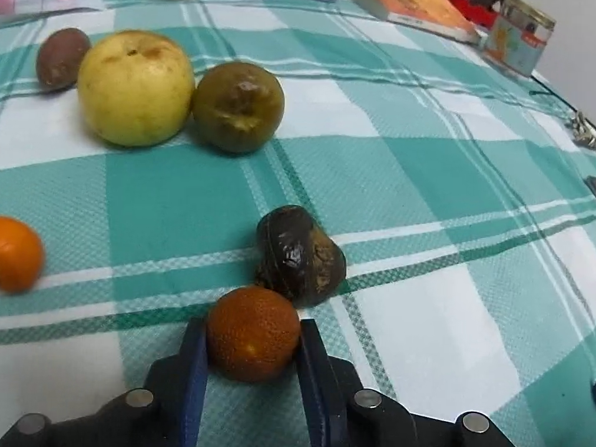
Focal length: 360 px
[request] If a label said the small mandarin seen at 7,254 is longer than the big yellow apple-like fruit seen at 135,76, would the label be inaccurate?
[reply] yes
[request] If the wrist camera were rolled a half turn about its viewing axis before the shot, which side of the dark shrivelled fruit seen at 301,264 would the small mandarin seen at 7,254 appear on, left or right?
[reply] right
[request] To slide the small mandarin seen at 7,254 to the nearest side edge of the photo, which way should it move, right or left?
[reply] left
[request] With y growing downward, would a filter keeping objects whose y is greater than the y of the dark shrivelled fruit seen at 301,264 keep the big yellow apple-like fruit seen at 135,76?
[reply] no
[request] If someone looks at this photo as it is, which side, right or left, should they search for the big yellow apple-like fruit seen at 135,76?
[reply] left
[request] From the camera's view, does putting your hand on the right side of the big yellow apple-like fruit seen at 135,76 and pushing move the big yellow apple-like fruit seen at 135,76 toward the brown oblong fruit seen at 252,325?
[reply] no
